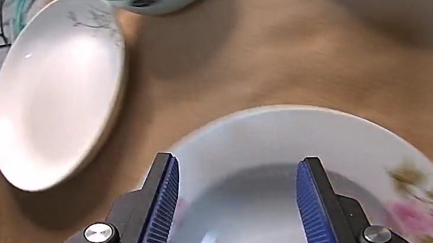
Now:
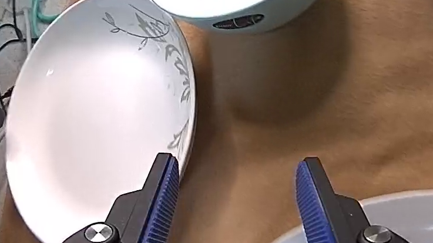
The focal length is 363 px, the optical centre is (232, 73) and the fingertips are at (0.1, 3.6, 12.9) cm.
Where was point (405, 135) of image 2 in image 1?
[274, 78]
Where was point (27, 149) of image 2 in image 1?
[10, 124]
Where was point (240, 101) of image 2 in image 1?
[156, 63]
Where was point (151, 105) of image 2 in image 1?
[99, 77]
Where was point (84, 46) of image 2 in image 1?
[54, 38]
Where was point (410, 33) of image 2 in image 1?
[281, 3]
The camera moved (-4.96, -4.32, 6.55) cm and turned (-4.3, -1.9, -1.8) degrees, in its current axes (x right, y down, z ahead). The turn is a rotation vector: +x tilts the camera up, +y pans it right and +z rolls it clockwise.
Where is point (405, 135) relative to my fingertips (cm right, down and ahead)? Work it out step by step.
Match in image 1: (274, 78)
Lens distortion: too large to triangulate
Depth by eye ≈ 15.8 cm
Right of the camera ≈ 8.2 cm
Down from the camera ≈ 3.0 cm
Offset = (right, down, depth) − fingertips = (8.2, 3.0, 15.8) − (0.1, 3.6, 12.9) = (8.1, -0.6, 2.9) cm
Is that point where the fingertips would close? no
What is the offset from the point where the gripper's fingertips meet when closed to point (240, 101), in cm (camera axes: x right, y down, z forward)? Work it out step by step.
Match in image 1: (156, 63)
Lens distortion: small
Without the rotation = (156, 63) rotated by (4.3, 1.9, 1.8) degrees = (169, 34)
Parallax in x = 169 − 240 = -71 px
Pixels from centre = 169 − 232 = -63 px
Depth = (focal length × move right − pixels from centre × move ahead) ÷ parallax = (363 × (-4.96) − (-63) × 6.55) ÷ (-71) = (-1800.48 − (-412.65)) ÷ (-71) = -1387.83 ÷ (-71) = 19.5 cm
Right of the camera = (x − centre x) × depth ÷ focal length = (240 − 232) × 19.5 ÷ 363 = 0.4 cm
Down from the camera = (y − centre y) × depth ÷ focal length = (101 − 73) × 19.5 ÷ 363 = 1.5 cm
Offset = (right, down, depth) − fingertips = (0.4, 1.5, 19.5) − (0.1, 3.6, 12.9) = (0.3, -2.1, 6.6) cm
Is that point where the fingertips would close? no
